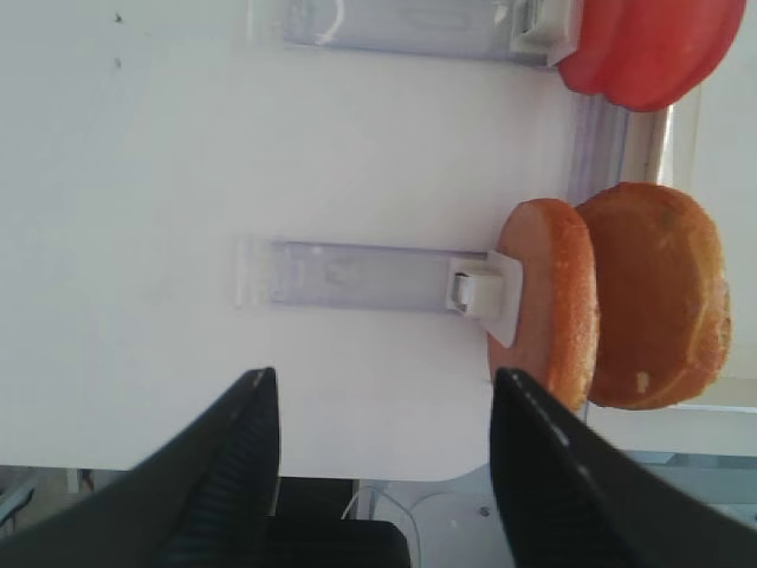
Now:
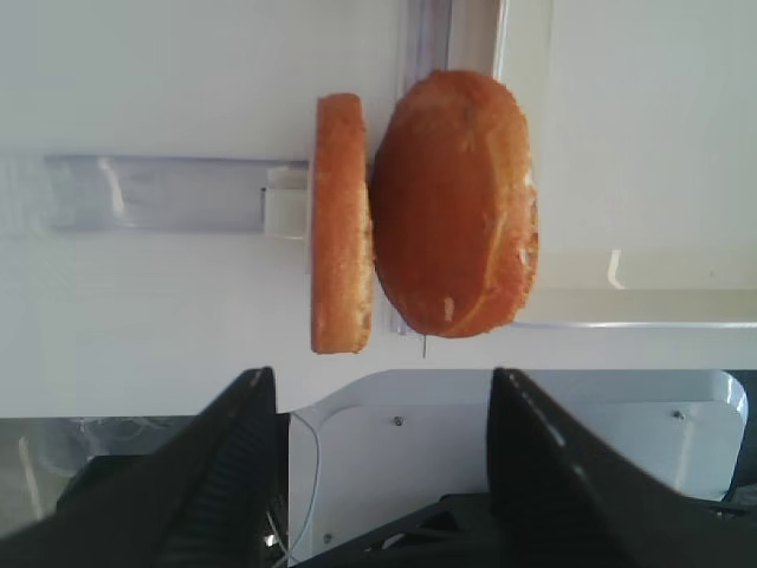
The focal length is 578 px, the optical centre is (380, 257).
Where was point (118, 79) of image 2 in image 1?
[338, 182]
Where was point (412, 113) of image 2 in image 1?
[595, 215]
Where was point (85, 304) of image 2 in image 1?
[284, 368]
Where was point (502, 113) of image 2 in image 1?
[697, 219]
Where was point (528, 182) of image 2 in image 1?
[722, 276]
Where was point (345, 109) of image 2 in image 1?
[567, 212]
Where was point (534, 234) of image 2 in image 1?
[726, 319]
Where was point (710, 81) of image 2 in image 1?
out of view
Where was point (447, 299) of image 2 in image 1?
[641, 374]
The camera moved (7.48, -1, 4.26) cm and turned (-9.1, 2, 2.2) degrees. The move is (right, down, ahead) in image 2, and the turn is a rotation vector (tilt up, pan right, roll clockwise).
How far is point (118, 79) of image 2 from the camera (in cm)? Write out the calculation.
Match in image 1: (338, 182)
Lens distortion: small
With the camera's turn undone = (338, 182) rotated by (9.1, -2, -2.2) degrees = (311, 88)
Disparity in x = 311 - 118 = 193 px
Pixels from centre = 311 - 380 = -69 px
Depth = (focal length × move right - pixels from centre × move ahead) / disparity = (578 × 7.48 - (-69) × 4.26) / 193 = (4323.44 - (-293.94)) / 193 = 4617.38 / 193 = 23.9 cm
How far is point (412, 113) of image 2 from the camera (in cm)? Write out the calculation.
Match in image 1: (595, 215)
Lens distortion: small
With the camera's turn undone = (595, 215) rotated by (9.1, -2, -2.2) degrees = (574, 114)
Disparity in x = 574 - 412 = 162 px
Pixels from centre = 574 - 380 = 194 px
Depth = (focal length × move right - pixels from centre × move ahead) / disparity = (578 × 7.48 - 194 × 4.26) / 162 = (4323.44 - 826.44) / 162 = 3497 / 162 = 21.6 cm
